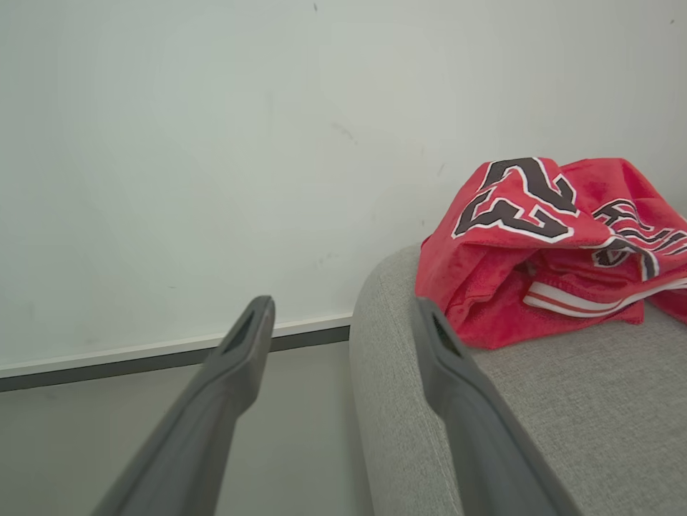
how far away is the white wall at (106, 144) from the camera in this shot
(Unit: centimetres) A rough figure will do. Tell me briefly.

53 centimeters, roughly.

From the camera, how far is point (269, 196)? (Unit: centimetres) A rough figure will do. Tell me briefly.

59 centimeters from the camera.

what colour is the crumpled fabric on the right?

it's red, with black and white lettering and white stripes.

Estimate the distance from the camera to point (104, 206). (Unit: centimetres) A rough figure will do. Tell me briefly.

Estimated at 57 centimeters.

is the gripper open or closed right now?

it's open

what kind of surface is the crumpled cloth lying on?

it's lying on a grey upholstered surface that looks like a sofa or padded seat.

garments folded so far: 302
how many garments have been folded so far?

302 garments

